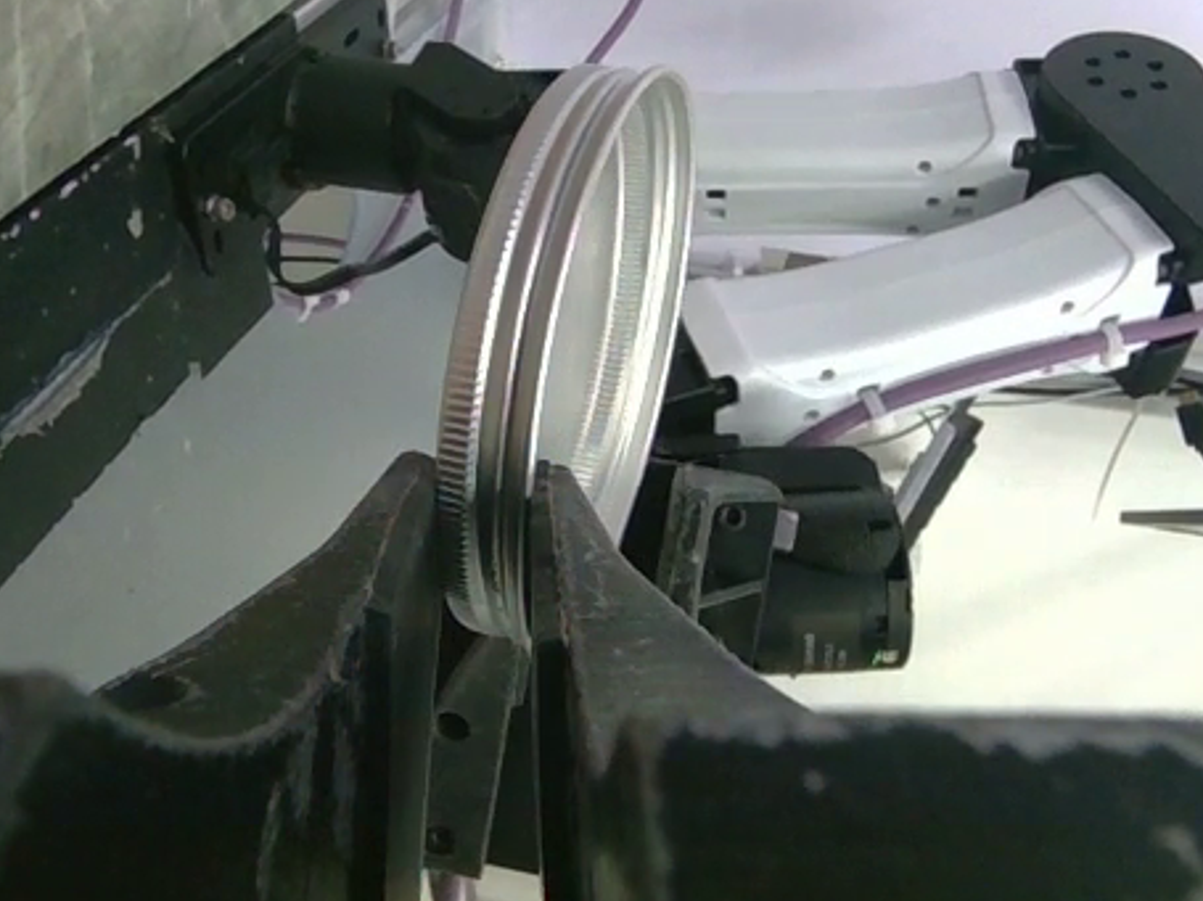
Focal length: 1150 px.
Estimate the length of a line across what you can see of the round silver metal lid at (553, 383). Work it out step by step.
True span ~ 8.1 cm
Edge pixels: (500, 634), (621, 71)
Apparent span = sqrt((621 - 500)**2 + (634 - 71)**2) = 576 px
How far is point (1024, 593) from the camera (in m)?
0.945
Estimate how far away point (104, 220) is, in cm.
44.5
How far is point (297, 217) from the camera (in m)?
0.584
